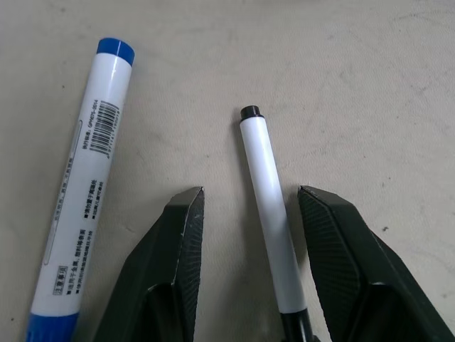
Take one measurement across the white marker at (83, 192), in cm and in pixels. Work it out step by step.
Physical span ≈ 1.3 cm
Edge pixels: (60, 187), (102, 197)
Span in pixels = √((102 - 60)² + (197 - 187)²) = 43 px
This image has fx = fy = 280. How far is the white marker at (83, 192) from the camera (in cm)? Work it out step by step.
Depth = focal length × physical span / span in pixels = 280 × 1.3 / 43 = 8.5 cm
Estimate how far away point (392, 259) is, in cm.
6.8
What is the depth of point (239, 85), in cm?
11.2
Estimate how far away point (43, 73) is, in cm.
11.1
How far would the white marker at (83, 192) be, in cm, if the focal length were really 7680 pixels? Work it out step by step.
Depth = focal length × physical span / span in pixels = 7680 × 1.3 / 43 = 232.2 cm
